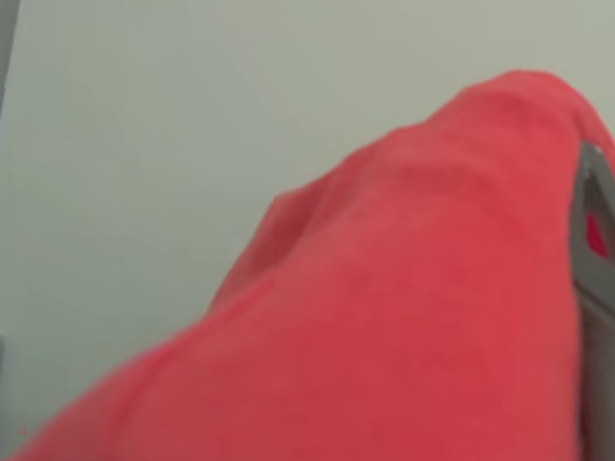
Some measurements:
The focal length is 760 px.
**If I'm looking through this camera, how far away is the point at <380, 30>? In centimeters, please.**
Somewhere near 57.0 centimetres.

**Give the depth of the point at <192, 121> relative to the camera. In centimeters, please.**
It's about 58.4 centimetres away.

**Estimate how far the point at <504, 56> lies from the point at <380, 30> in the physical scene. In centimeters, please.**
About 11.5 centimetres, straight-line.

